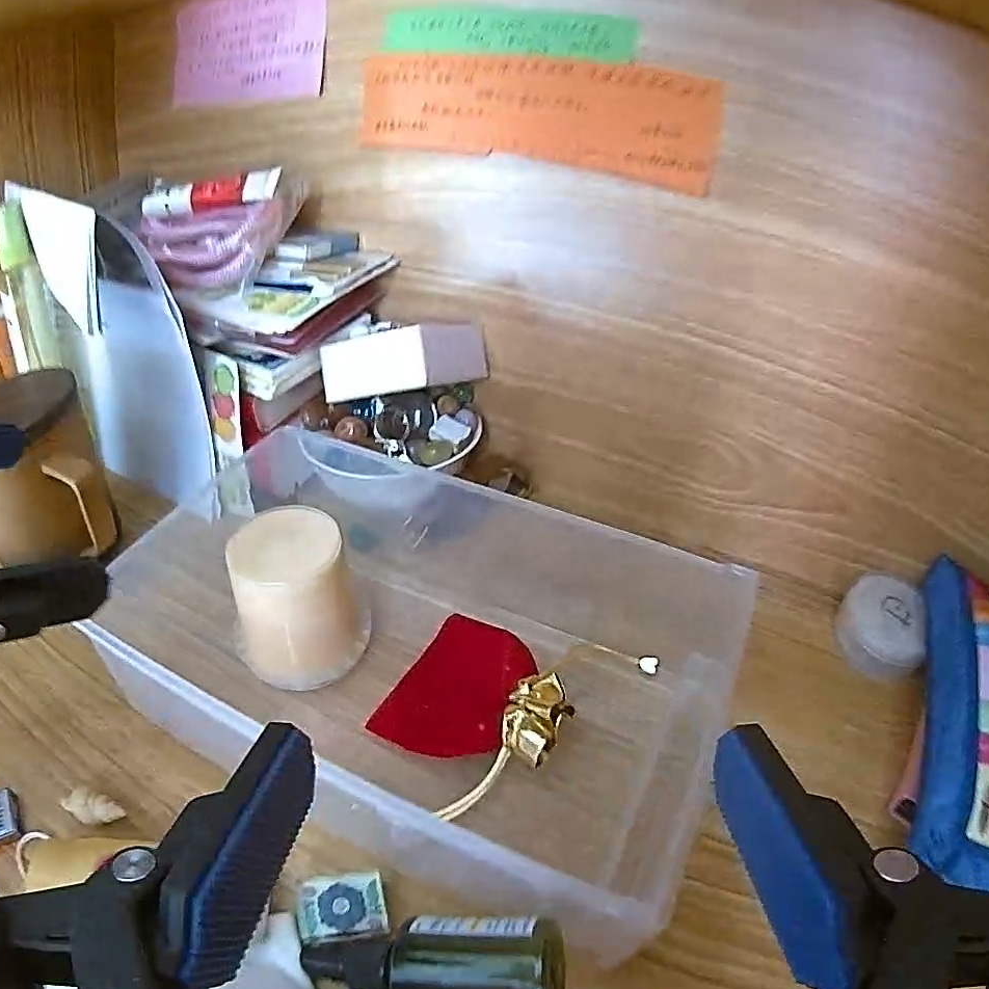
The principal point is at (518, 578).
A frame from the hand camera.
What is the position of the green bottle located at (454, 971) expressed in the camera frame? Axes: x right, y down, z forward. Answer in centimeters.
[-1.8, 12.6, 17.4]
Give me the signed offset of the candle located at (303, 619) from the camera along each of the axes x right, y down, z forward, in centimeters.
[-9.0, 2.0, 26.8]
